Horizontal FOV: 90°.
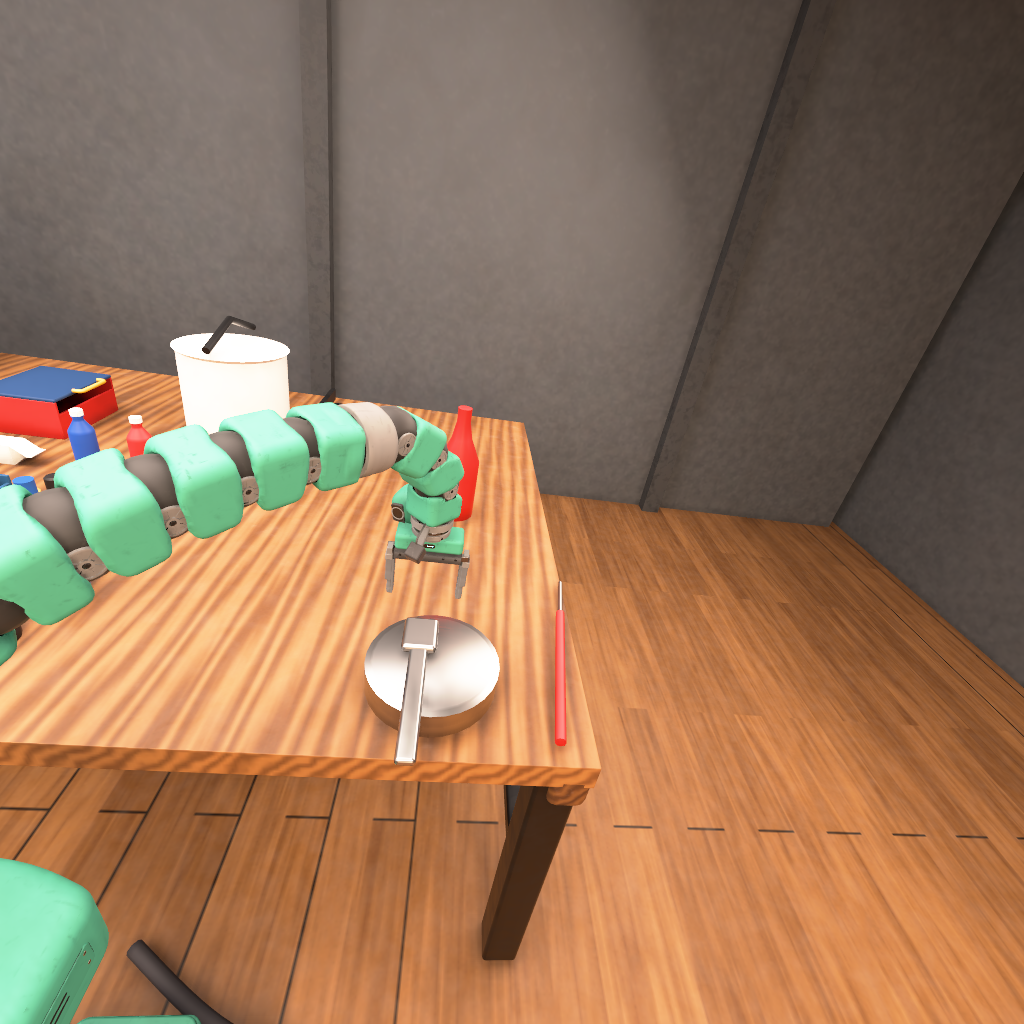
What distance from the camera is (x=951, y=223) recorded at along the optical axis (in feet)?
9.745

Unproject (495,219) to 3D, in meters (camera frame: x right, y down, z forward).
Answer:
(-0.091, -1.610, 2.824)

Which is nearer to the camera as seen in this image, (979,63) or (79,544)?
(79,544)

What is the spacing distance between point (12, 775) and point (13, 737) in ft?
3.665

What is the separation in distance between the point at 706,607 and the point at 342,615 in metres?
2.249

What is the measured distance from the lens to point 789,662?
100.32 inches

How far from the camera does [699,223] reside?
2.893m

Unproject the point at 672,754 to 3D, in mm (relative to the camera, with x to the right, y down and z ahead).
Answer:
(618, 933, 1974)

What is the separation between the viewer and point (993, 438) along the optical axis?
2.959 metres

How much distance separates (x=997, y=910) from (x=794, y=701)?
0.843 m

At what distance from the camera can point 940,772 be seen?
2108 mm

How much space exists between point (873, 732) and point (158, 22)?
4526 millimetres

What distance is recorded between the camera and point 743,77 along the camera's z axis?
8.452ft

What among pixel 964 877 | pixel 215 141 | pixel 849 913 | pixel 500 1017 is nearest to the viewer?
pixel 500 1017

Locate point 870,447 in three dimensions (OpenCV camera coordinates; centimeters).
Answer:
(257.0, -46.2, 367.8)

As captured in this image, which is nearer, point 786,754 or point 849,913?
point 849,913

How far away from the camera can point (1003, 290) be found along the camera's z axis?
299.4 cm

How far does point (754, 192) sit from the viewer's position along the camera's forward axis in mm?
2754

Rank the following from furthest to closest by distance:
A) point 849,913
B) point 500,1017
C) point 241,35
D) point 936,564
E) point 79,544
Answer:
point 936,564 > point 241,35 > point 849,913 > point 500,1017 > point 79,544

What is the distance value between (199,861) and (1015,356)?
4.390 meters

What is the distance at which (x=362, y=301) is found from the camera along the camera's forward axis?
9.819ft

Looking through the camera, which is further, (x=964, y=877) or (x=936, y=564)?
(x=936, y=564)

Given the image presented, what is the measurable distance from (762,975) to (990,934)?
2.701 feet
